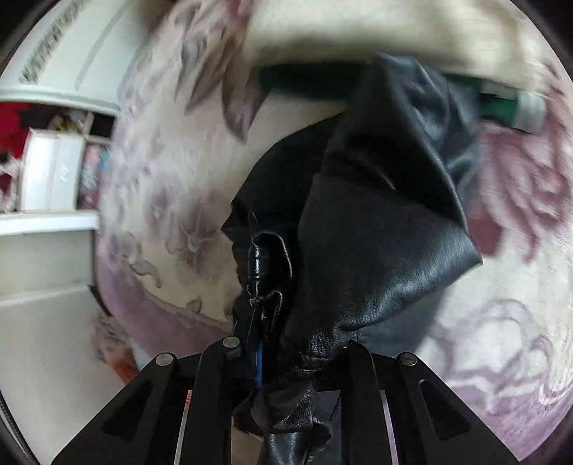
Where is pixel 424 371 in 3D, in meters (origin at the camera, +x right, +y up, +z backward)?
(0.051, -0.047, -0.058)

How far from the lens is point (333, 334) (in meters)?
0.069

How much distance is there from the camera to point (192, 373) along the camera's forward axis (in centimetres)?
6.5

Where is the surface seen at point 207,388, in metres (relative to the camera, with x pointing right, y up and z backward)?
(-0.024, -0.046, -0.054)

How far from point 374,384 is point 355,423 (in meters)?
0.017

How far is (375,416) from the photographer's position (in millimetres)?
42

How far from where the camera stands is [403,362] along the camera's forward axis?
0.209ft

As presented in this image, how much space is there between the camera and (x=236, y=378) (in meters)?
0.066

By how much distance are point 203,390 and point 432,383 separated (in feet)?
0.250

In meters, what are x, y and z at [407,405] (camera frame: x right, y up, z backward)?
(0.038, -0.050, -0.045)

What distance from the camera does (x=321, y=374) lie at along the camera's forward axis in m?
0.073

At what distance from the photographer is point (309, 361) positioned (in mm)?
71

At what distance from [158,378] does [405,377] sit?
0.085 meters

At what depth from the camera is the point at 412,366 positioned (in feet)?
0.201

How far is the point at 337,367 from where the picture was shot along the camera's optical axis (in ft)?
0.238
